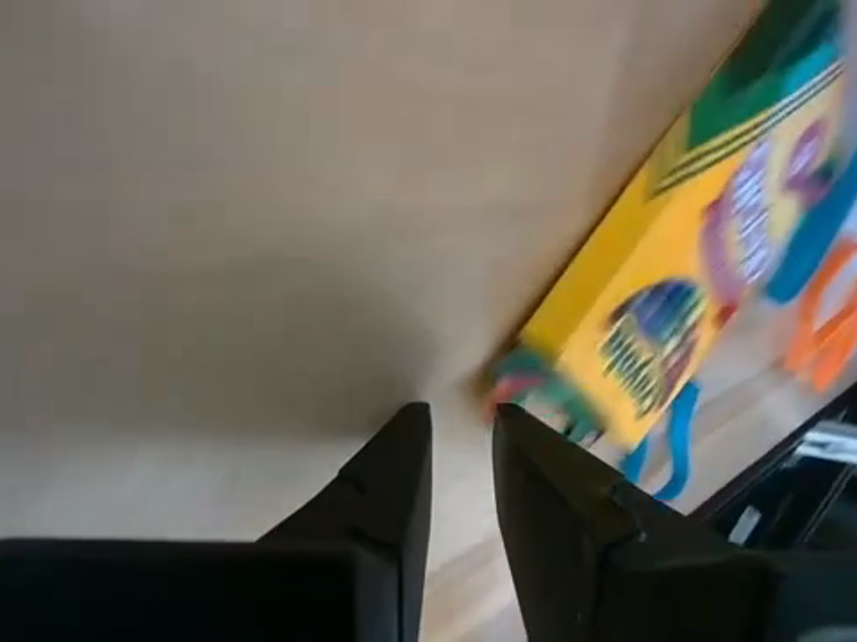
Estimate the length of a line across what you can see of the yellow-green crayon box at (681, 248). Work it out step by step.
Actual size: about 9.2 cm
Edges: (579, 388), (834, 43)
Size in pixels = sqrt((834 - 579)^2 + (388 - 43)^2) = 429 px
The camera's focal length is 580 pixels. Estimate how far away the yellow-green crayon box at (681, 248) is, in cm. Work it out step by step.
Depth = focal length * actual size / size in pixels = 580 * 9.2 / 429 = 12.4 cm
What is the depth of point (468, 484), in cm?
13.5
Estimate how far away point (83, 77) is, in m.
0.052
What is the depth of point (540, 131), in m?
0.094
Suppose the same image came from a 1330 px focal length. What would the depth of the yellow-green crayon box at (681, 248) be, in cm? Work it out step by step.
Depth = focal length * actual size / size in pixels = 1330 * 9.2 / 429 = 28.5 cm
